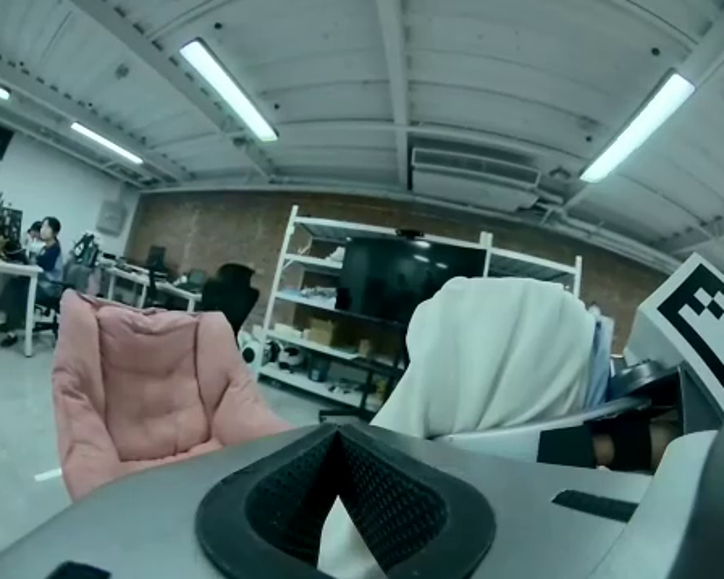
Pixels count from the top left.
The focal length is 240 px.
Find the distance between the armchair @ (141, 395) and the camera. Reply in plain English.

The depth of the armchair @ (141, 395) is 54 centimeters.

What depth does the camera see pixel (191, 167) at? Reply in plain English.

Measured from the camera, pixel (191, 167) is 356 centimeters away.

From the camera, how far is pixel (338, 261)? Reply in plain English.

The z-distance from the camera to pixel (338, 261) is 243 centimeters.

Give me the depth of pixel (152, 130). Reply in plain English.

The camera sees pixel (152, 130) at a depth of 239 centimeters.

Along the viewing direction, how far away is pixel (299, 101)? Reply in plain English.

The depth of pixel (299, 101) is 203 centimeters.

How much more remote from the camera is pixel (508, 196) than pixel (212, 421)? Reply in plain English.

Depth-wise, pixel (508, 196) exceeds pixel (212, 421) by 167 centimeters.

